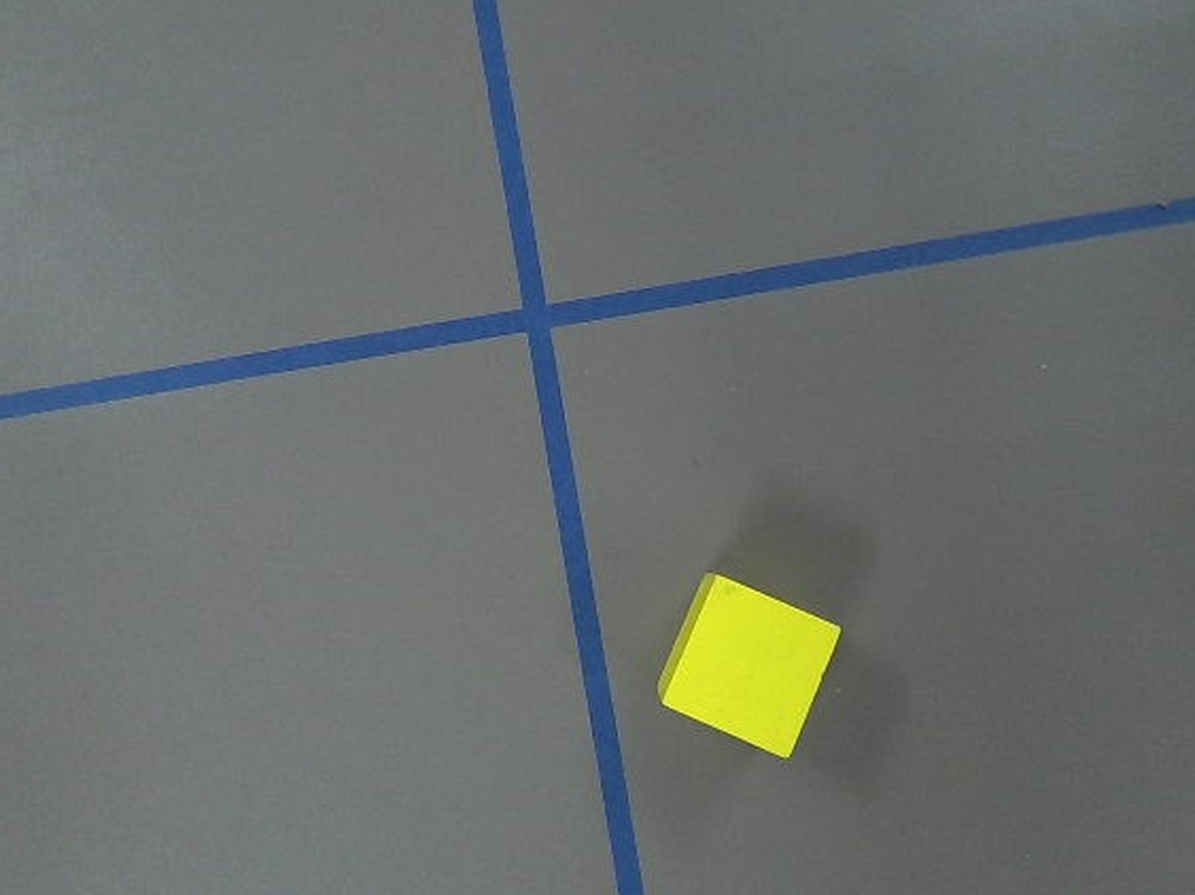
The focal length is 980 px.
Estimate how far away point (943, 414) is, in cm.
41.1
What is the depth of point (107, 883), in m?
0.403
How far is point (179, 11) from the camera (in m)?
0.427
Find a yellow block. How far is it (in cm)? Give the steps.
Position in the image: (748, 660)
Opposite edges: (680, 635), (813, 692)
Size in the image = sqrt((813 - 680)**2 + (692 - 635)**2) = 145 px
Physical size ~ 5.2 cm
Distance from the camera = focal length * physical size / size in the image = 980 * 5.2 / 145 = 35.1 cm
